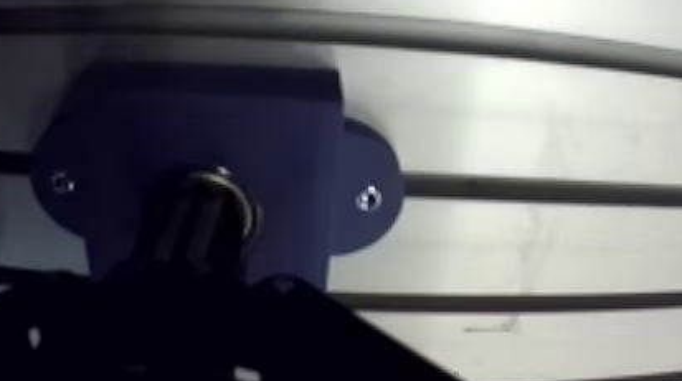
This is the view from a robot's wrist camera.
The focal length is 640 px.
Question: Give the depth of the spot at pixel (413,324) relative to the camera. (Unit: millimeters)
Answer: 235 mm

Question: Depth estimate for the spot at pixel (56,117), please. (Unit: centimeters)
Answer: 18.2 cm

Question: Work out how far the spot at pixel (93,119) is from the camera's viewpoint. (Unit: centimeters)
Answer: 16.0 cm

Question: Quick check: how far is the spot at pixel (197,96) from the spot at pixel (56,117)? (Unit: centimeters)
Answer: 5.6 cm

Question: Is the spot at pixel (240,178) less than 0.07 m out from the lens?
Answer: no

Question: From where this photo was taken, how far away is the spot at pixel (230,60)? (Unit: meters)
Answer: 0.179 m

